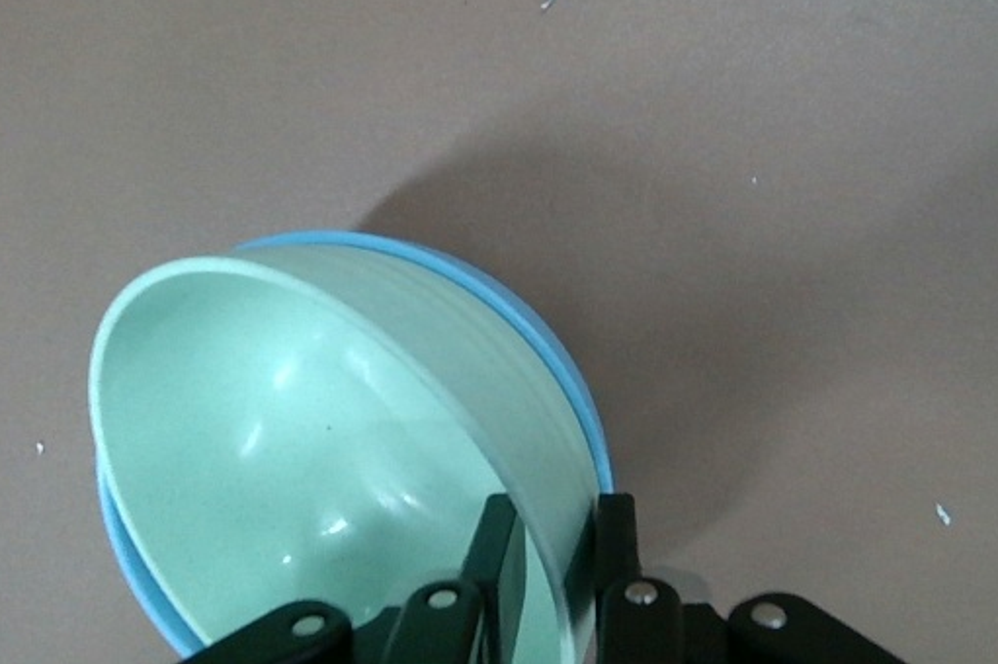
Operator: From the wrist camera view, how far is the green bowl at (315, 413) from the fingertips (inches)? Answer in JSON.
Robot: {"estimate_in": 3.3}
